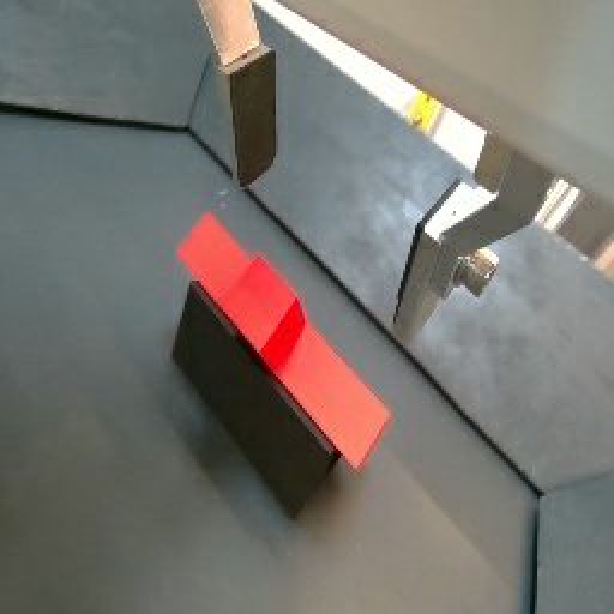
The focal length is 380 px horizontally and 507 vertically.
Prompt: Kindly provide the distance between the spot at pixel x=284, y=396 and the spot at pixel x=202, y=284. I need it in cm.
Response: 7.9 cm

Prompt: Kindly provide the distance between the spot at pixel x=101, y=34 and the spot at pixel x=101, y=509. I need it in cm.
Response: 42.6 cm

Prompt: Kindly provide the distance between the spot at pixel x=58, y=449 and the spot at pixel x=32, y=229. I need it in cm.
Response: 15.6 cm

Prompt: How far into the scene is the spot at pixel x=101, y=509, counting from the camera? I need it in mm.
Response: 182 mm

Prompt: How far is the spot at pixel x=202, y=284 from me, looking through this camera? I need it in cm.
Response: 24.3 cm

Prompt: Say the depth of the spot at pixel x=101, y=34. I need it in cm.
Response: 43.5 cm

